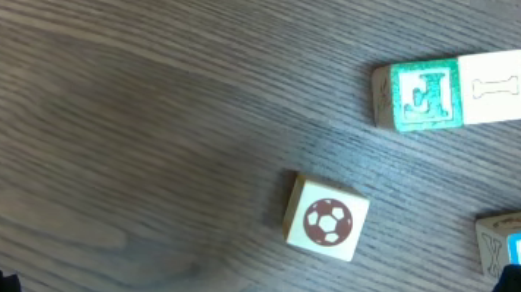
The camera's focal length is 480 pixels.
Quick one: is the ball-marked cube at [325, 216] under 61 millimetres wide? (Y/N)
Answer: Y
